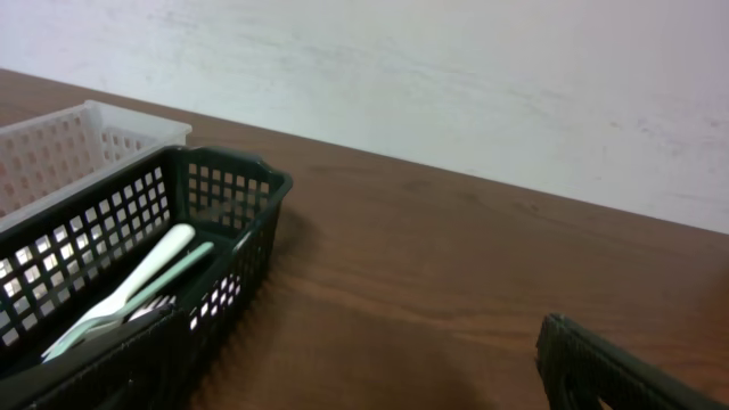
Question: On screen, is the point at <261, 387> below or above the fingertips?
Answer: In the picture, the point at <261, 387> is below the fingertips.

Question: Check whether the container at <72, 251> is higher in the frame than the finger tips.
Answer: Yes.

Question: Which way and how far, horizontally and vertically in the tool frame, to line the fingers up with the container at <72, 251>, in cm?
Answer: You'd move 20.2 cm left and 6.5 cm down.

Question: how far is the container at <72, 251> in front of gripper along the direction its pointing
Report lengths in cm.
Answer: About 14.4 cm, forward only.

